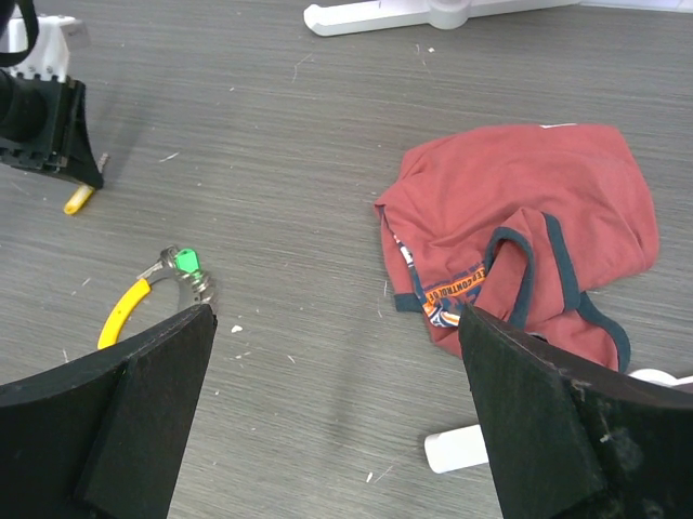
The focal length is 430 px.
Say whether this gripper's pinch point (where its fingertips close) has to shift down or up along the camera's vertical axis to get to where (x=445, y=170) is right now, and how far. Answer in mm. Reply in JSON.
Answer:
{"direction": "up", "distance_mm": 112}

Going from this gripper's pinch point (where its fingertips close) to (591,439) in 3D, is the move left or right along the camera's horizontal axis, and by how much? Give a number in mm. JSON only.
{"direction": "right", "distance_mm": 45}

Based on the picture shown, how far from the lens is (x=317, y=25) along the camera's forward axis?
548mm

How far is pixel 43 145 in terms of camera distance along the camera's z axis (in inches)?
16.13

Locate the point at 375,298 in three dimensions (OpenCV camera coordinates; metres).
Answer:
(0.034, 0.034, 0.418)

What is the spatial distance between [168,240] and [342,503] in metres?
0.319

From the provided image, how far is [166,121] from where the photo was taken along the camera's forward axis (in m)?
0.539

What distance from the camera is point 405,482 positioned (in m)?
0.353

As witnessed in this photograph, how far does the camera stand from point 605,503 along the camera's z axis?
0.236ft

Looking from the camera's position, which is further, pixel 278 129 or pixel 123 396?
pixel 278 129

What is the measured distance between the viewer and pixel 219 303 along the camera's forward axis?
1.425 feet

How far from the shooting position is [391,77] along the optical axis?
528 millimetres

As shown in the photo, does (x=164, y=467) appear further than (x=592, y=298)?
No

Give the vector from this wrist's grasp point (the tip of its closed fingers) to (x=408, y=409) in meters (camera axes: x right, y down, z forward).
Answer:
(0.062, 0.110, 0.226)

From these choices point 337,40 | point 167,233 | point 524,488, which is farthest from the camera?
point 337,40

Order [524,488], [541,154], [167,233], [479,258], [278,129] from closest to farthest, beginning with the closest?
[524,488]
[479,258]
[541,154]
[167,233]
[278,129]

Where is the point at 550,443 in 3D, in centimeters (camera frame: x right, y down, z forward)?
(4.3, 3.6, 8.5)

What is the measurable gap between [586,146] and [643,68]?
169 mm

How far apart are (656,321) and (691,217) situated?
12.0cm

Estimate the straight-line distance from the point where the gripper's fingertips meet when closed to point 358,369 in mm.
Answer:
258

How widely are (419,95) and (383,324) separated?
11.29 inches

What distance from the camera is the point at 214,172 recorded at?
1.638 ft

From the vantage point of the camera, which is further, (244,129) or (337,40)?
(337,40)

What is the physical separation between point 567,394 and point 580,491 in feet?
0.055

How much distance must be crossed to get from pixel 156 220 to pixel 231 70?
23.1 cm

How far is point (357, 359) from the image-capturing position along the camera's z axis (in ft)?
1.304

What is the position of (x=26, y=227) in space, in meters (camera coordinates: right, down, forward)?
(-0.372, -0.044, 0.498)
